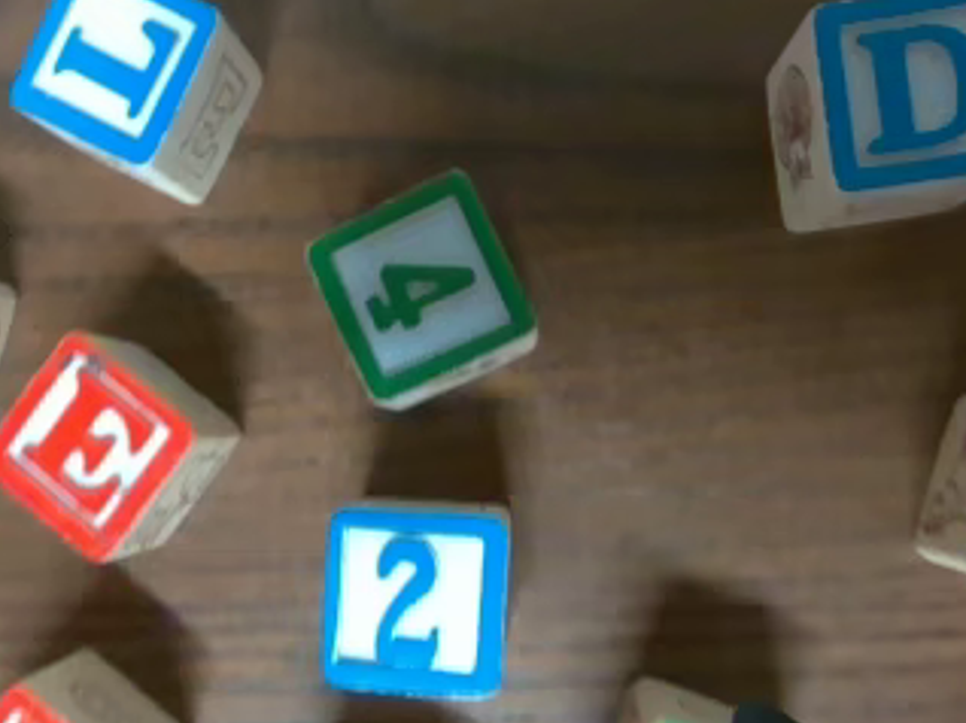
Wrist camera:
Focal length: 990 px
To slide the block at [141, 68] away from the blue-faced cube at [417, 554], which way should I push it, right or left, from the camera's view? left
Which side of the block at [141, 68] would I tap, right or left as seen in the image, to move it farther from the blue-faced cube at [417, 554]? right
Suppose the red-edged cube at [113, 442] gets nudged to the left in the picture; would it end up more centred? no
